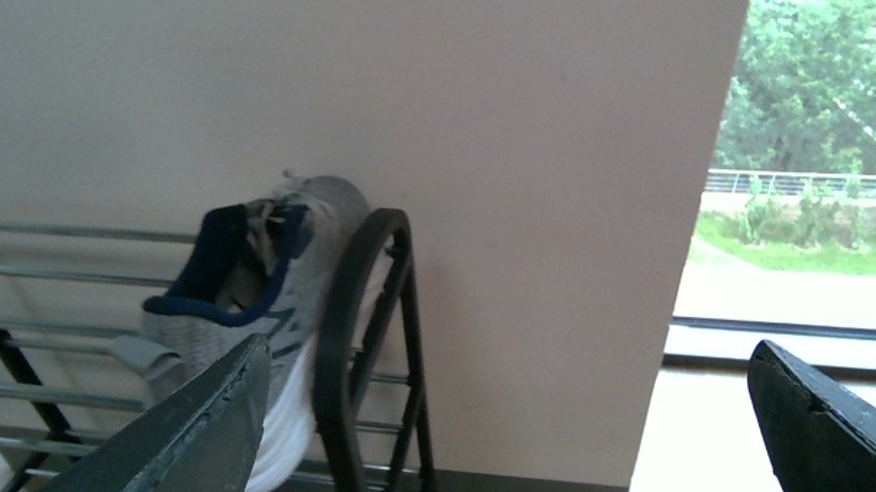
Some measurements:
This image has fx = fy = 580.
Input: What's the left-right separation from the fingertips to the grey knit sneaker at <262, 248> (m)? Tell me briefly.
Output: Maybe 0.138 m to the left.
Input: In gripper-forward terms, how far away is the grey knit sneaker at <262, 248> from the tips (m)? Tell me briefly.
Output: 0.236 m along the approach axis.
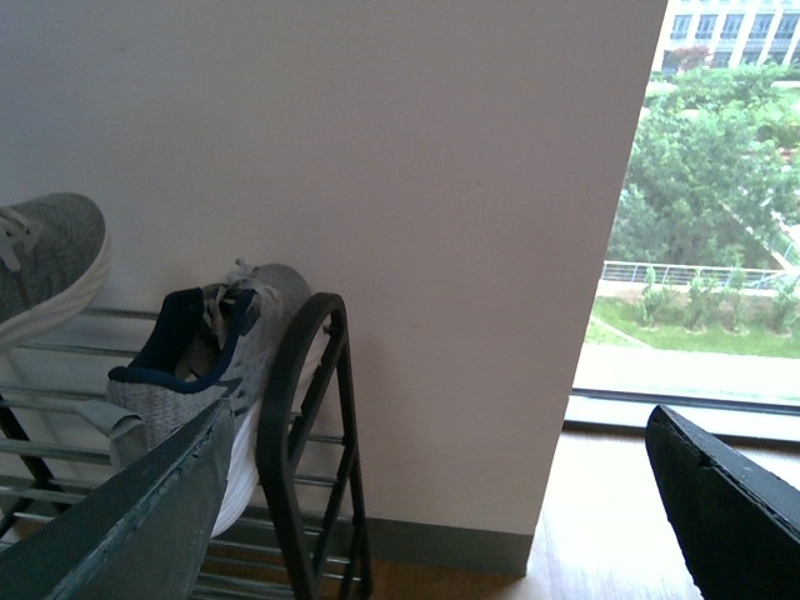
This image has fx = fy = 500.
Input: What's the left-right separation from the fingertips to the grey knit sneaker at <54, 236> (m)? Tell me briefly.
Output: Maybe 0.269 m to the left.
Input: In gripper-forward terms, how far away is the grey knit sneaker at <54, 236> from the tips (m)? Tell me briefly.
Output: 0.270 m along the approach axis.
